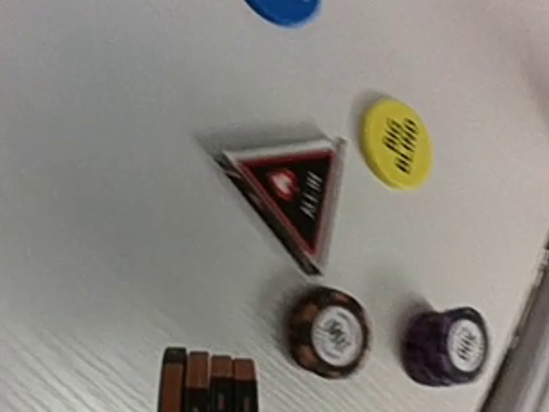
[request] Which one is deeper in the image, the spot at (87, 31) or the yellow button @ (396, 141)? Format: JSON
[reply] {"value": "yellow button @ (396, 141)"}
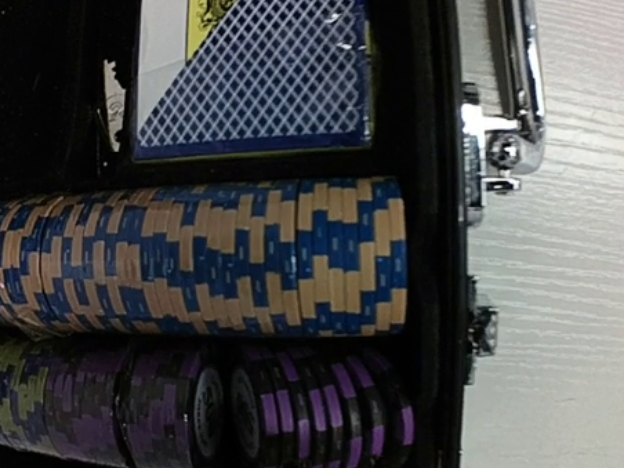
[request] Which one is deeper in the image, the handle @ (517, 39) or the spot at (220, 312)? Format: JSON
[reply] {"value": "handle @ (517, 39)"}
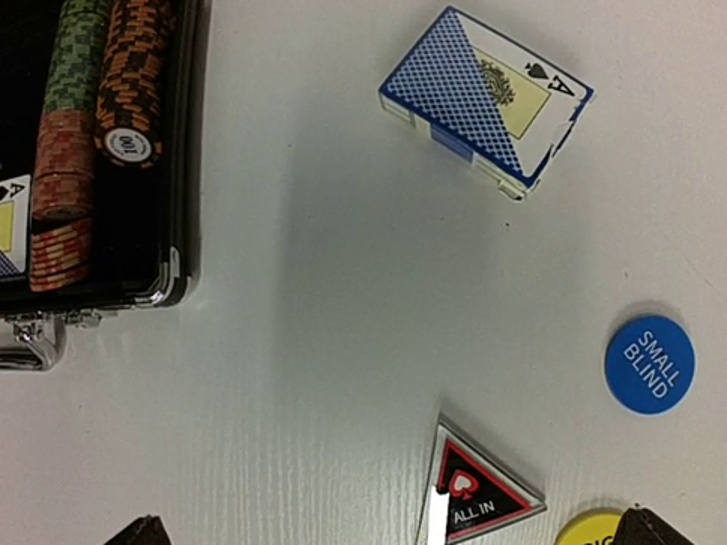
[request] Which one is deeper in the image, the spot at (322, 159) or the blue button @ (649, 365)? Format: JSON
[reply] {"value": "spot at (322, 159)"}
